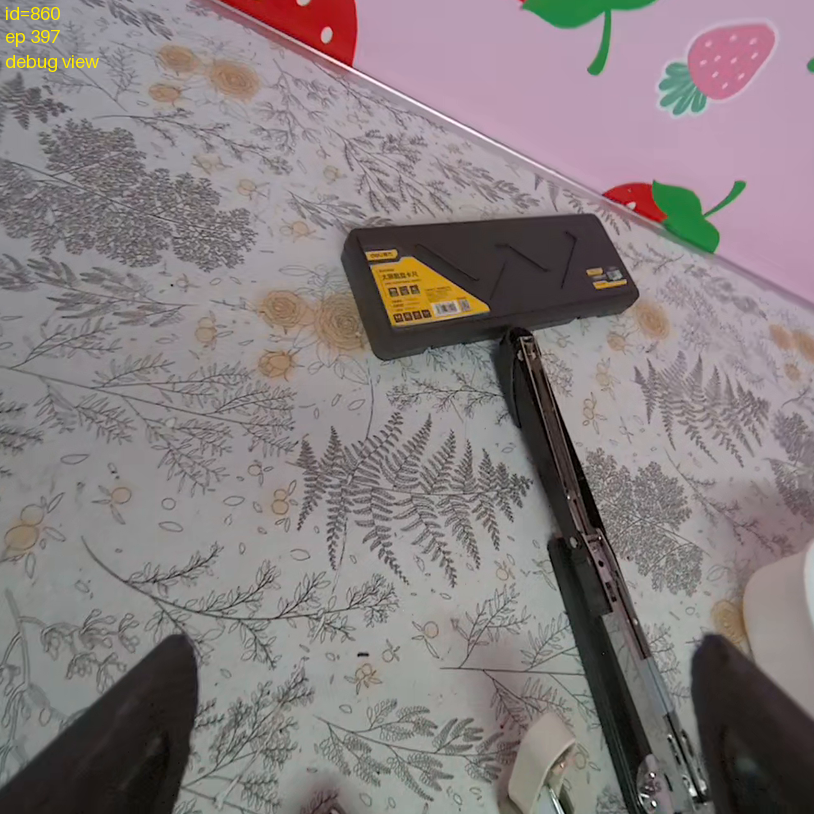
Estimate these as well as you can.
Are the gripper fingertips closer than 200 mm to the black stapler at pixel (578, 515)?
No.

